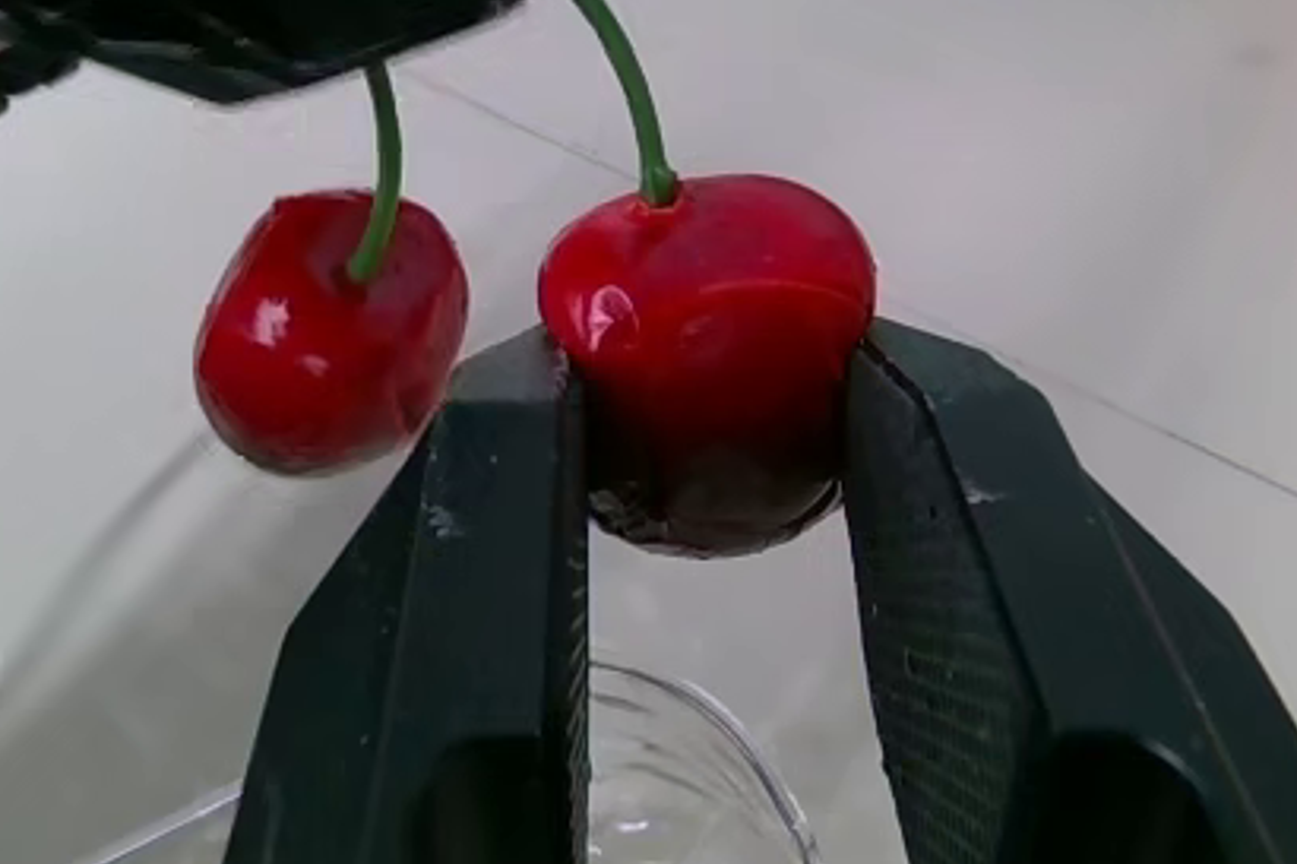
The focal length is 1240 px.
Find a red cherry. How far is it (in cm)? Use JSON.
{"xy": [713, 314], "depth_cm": 8.5}
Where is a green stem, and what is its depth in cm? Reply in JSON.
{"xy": [656, 181], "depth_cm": 9.4}
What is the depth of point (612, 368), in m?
0.086
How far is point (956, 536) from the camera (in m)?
0.068
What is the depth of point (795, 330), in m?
0.086
